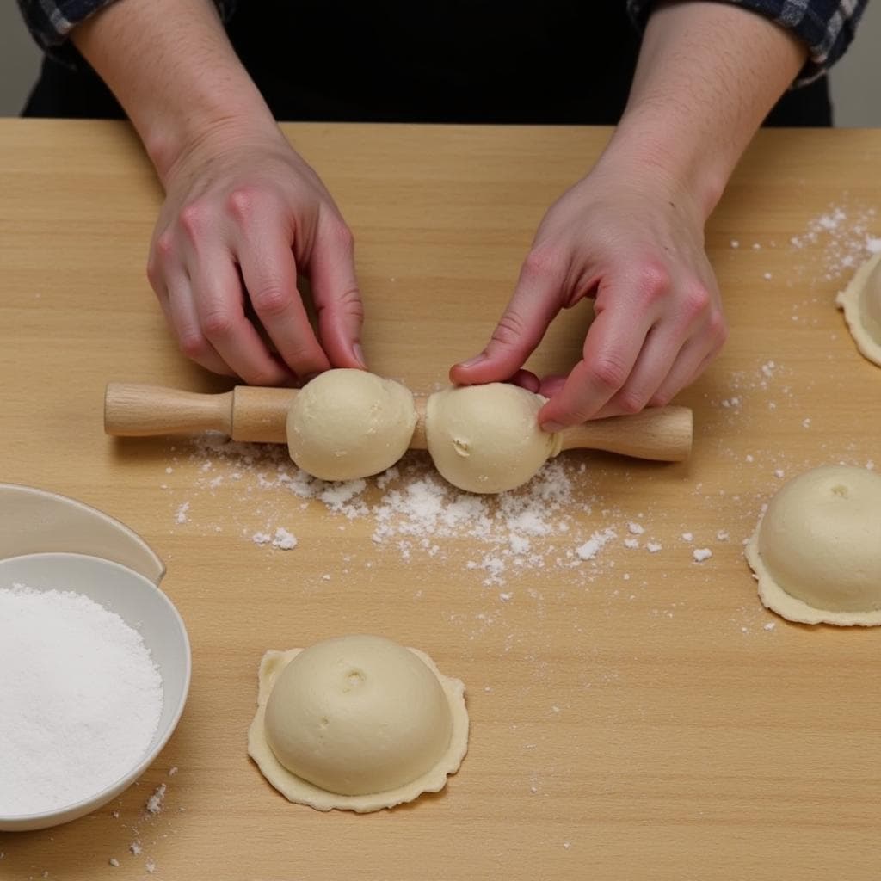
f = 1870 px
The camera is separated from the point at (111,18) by 119 cm.
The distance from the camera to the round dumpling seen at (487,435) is 103 cm.
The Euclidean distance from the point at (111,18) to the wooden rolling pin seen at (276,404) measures 31 cm.
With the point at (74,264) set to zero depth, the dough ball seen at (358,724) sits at -24 cm.
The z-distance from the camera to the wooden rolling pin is 106 cm.
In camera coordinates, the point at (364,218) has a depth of 121 cm.
